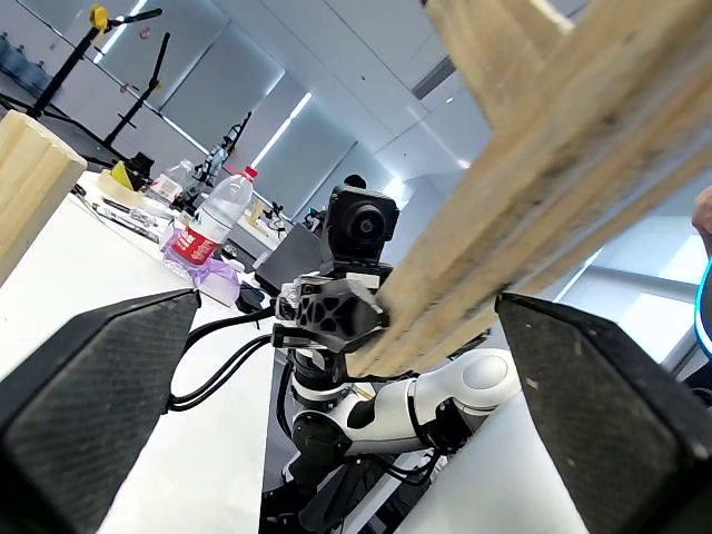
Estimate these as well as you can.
Need the camera-distance difference: the surface at (218, 276) minus the surface at (468, 289). (Unit: millimetres) Tell me briefly.
=> In this image, the surface at (218, 276) is behind the surface at (468, 289) by roughly 758 mm.
Need the camera-distance difference: the surface at (457, 389) minus the surface at (533, 125). (Unit: millimetres) Tell me briefly.
=> In this image, the surface at (457, 389) is behind the surface at (533, 125) by roughly 286 mm.
What's the distance to the surface at (545, 53) from the camera position (millimetres)? Tell me briefly.
=> From where the picture was taken, the surface at (545, 53) is about 86 mm away.
Report the depth value at the surface at (560, 149). (Unit: millimetres) Tell me briefly.
=> Along the camera's viewing axis, the surface at (560, 149) is 72 mm out.
From this vantage point, how far off is the surface at (164, 297) (millimetres)? Tell me briefly.
=> The surface at (164, 297) is at a depth of 85 mm.
